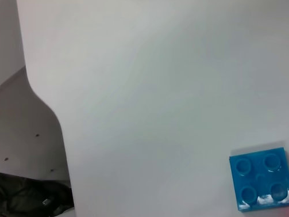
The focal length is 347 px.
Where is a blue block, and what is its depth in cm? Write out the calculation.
Pixel: (261, 177)
Edge pixels: (257, 151), (267, 208)
Apparent span = √((267 − 257)² + (208 − 151)²) = 58 px
Physical span ≈ 3.2 cm
Depth = focal length × physical span ÷ apparent span = 347 × 3.2 ÷ 58 = 19.1 cm
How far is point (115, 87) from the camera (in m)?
0.260
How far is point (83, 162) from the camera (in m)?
0.254
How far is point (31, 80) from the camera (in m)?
0.295
